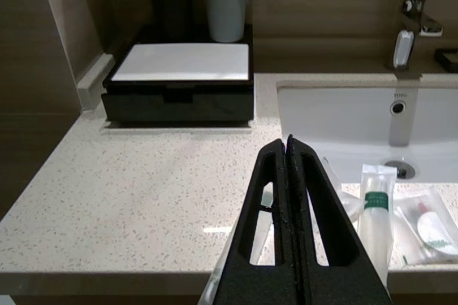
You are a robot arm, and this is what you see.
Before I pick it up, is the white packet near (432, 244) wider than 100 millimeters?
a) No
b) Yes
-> a)
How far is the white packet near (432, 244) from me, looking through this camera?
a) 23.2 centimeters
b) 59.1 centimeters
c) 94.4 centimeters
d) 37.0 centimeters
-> d)
